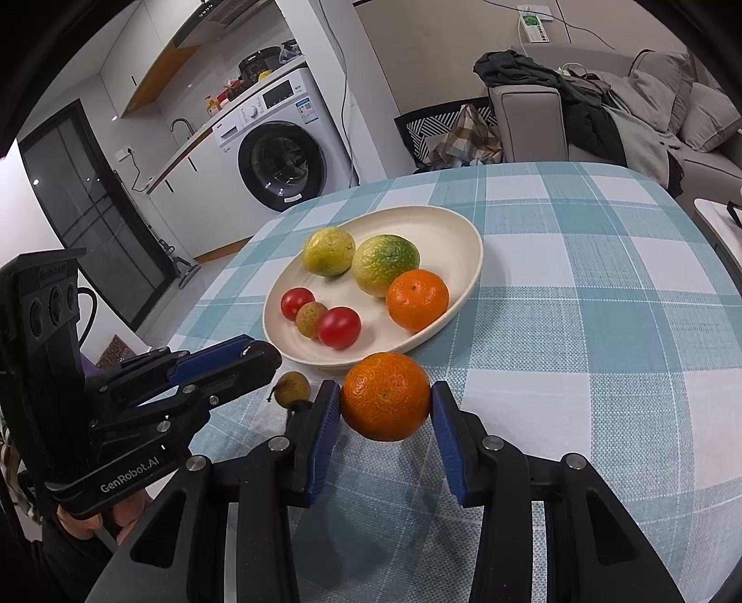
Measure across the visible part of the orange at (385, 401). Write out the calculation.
True size ≈ 3.8 cm
Edge pixels: (385, 352), (385, 441)
Size in the image = 441 − 352 = 89 px
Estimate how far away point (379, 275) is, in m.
0.200
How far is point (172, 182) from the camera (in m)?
1.382
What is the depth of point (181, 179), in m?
1.355
